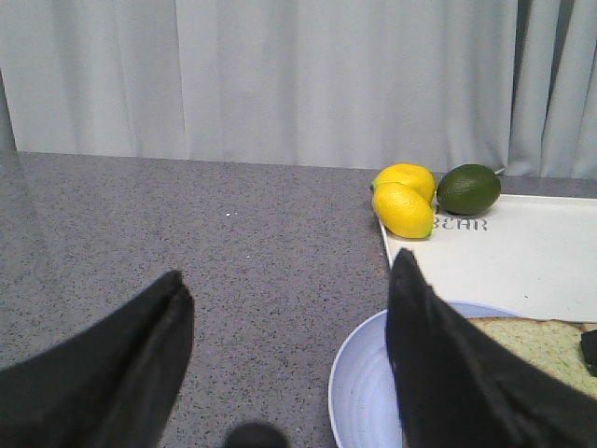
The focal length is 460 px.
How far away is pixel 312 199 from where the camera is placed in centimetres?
66.3

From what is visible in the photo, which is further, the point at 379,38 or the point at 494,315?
the point at 379,38

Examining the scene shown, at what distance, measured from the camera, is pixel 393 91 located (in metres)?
0.707

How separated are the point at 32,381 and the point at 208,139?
71.2 cm

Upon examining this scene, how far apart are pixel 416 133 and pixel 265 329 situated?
0.448m

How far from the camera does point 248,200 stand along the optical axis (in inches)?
25.75

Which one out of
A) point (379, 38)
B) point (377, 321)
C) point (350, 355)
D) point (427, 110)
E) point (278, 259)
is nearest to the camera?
point (350, 355)

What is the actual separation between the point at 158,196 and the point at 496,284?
45.5 centimetres

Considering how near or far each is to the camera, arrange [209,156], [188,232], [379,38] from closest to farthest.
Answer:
[188,232]
[379,38]
[209,156]

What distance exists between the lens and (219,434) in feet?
1.070

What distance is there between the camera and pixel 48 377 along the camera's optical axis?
0.068m

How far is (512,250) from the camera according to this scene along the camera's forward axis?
0.554m

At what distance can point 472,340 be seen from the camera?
0.272 feet

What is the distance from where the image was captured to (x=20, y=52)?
2.314ft

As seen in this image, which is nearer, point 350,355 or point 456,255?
point 350,355

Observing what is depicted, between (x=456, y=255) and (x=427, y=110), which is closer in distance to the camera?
(x=456, y=255)

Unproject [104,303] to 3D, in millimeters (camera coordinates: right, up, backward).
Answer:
(-188, -97, -447)

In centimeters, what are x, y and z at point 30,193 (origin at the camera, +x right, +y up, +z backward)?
(-38.0, 1.4, -65.2)

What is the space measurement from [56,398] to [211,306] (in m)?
0.395

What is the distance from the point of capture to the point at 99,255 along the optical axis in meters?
0.521

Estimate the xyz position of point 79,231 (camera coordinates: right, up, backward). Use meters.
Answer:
(-0.269, -0.035, -0.565)

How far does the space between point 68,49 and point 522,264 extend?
69.9cm
